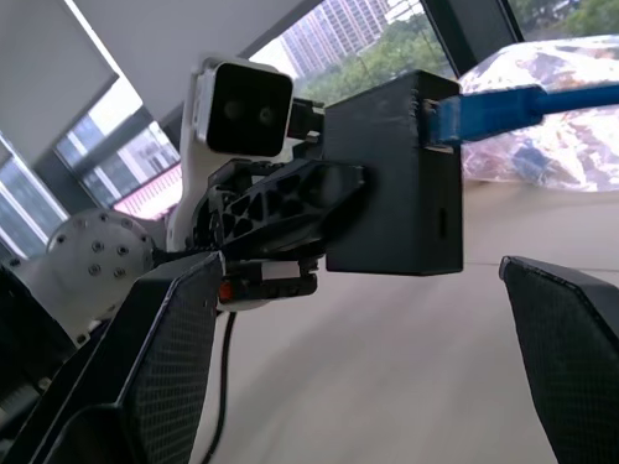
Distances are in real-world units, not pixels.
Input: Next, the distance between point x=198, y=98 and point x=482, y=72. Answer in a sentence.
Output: I get 38.4 cm.
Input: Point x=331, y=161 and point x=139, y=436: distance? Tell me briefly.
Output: Approximately 10.6 cm.
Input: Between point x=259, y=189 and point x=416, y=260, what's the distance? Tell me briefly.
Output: Approximately 7.6 cm.
